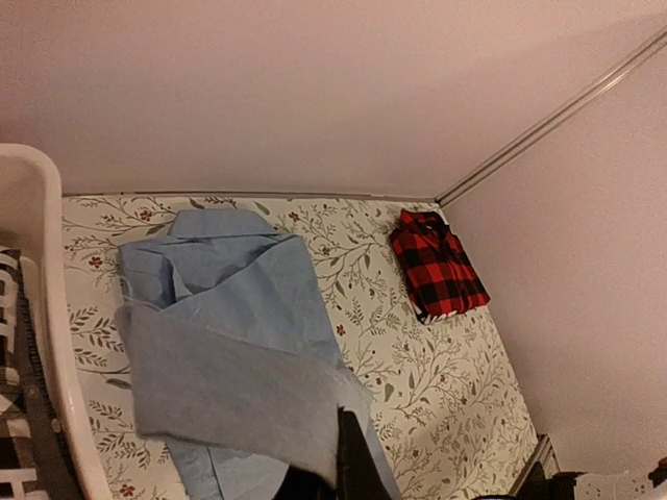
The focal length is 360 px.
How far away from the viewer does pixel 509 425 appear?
0.668m

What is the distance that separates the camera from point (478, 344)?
28.78 inches

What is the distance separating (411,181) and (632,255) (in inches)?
21.87

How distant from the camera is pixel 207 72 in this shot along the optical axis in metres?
0.307

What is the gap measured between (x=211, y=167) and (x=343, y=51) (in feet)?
0.745

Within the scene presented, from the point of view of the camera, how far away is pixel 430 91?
0.474 meters

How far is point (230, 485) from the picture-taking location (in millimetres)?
314

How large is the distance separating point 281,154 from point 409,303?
35.4 cm

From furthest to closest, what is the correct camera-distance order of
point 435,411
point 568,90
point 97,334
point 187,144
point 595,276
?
point 595,276
point 568,90
point 435,411
point 187,144
point 97,334

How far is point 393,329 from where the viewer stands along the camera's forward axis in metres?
0.584

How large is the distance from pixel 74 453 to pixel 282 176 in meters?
0.470

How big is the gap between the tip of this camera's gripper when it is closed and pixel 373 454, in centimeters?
42.4

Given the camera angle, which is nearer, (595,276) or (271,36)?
(271,36)

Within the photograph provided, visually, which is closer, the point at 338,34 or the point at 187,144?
the point at 338,34

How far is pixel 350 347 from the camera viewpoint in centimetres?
51.1

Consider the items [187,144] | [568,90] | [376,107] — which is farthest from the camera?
[568,90]

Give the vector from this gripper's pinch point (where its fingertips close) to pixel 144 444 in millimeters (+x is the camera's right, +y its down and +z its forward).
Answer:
(-188, 150, 193)

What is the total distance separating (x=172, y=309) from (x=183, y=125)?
20.2 cm

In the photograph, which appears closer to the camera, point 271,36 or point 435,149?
point 271,36

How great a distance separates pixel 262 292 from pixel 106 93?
295 mm

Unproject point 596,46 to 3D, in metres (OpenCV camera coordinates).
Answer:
(0.499, -0.373, 0.463)

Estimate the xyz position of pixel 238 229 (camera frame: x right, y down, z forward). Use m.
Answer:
(-0.123, -0.021, 0.464)

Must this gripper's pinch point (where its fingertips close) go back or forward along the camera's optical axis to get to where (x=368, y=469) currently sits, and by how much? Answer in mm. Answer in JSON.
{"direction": "back", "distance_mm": 30}

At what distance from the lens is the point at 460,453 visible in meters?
0.539

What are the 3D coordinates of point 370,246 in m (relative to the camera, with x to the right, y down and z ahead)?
(0.074, 0.002, 0.652)

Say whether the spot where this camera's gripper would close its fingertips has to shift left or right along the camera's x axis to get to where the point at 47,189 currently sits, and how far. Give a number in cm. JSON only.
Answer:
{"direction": "left", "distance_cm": 19.6}

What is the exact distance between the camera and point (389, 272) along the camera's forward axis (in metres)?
0.649
